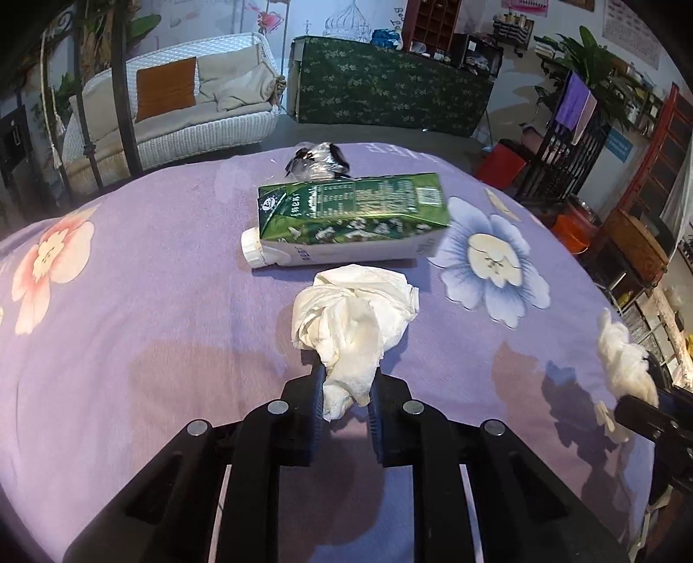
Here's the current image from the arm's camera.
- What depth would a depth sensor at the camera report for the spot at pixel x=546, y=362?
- ~0.18 meters
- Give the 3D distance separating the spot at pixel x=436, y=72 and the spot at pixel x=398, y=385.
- ~2.58 meters
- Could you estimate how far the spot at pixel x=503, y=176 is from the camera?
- ~1.33 meters
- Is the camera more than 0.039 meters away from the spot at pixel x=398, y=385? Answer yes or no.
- yes
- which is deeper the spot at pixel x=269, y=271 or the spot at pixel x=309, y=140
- the spot at pixel x=309, y=140
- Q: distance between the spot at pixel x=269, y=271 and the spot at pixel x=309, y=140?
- ~1.68 meters
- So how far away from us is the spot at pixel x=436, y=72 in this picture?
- ~1.63 meters
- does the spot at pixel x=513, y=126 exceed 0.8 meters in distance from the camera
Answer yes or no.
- yes
